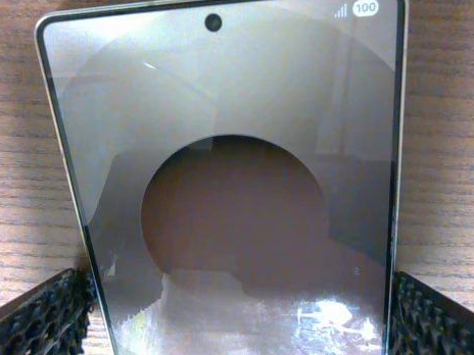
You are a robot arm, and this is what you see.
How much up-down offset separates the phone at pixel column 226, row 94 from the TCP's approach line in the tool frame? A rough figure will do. Up by 2 in
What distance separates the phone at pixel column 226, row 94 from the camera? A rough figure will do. About 3 in
